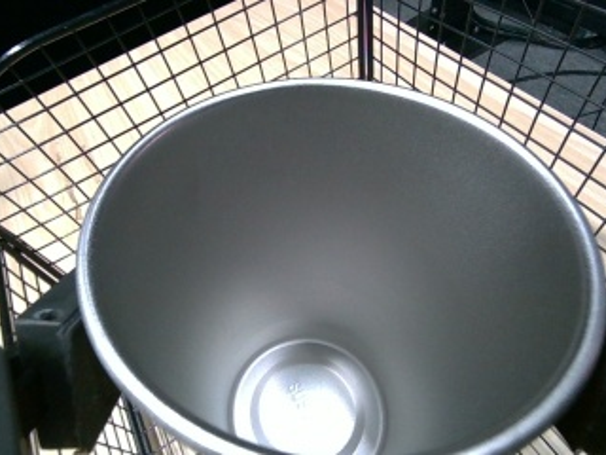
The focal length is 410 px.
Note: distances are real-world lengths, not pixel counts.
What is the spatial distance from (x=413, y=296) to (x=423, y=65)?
30.1 cm

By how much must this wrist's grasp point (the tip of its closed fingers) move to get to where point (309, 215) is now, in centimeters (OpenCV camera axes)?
(0.1, -1.0, 0.2)

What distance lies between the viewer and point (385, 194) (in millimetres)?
104

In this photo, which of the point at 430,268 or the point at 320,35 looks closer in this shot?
the point at 430,268

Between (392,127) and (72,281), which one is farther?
(392,127)

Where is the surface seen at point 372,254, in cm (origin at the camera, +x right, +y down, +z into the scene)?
(1.9, 0.8, 11.7)

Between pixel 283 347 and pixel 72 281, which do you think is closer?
pixel 72 281

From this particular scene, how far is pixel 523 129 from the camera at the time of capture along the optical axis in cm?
30.4

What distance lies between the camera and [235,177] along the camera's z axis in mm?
99

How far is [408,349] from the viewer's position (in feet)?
0.372

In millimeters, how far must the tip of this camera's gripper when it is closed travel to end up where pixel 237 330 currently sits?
34

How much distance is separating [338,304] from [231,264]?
3.8cm

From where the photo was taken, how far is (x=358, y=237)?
0.117 m

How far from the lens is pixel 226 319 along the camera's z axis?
0.117m

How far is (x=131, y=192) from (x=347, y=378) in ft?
0.292

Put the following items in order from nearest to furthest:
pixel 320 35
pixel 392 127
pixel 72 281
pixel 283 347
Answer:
pixel 72 281 → pixel 392 127 → pixel 283 347 → pixel 320 35

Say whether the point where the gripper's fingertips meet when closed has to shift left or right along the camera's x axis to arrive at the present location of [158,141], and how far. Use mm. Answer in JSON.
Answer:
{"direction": "left", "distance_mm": 30}

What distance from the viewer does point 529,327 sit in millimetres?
78

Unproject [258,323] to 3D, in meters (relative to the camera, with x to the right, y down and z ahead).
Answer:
(-0.014, 0.030, 0.130)

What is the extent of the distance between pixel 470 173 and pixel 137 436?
20.9cm

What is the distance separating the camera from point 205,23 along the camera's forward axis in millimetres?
448

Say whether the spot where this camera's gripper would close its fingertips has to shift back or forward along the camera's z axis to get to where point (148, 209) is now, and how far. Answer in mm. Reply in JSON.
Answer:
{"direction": "back", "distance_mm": 29}

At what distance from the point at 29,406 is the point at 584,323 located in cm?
8.4

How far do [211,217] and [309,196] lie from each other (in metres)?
0.027

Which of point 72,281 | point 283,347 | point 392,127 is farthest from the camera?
point 283,347

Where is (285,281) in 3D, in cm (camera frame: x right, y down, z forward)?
(-0.6, 1.7, 12.7)

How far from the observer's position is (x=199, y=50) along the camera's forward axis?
16.61 inches
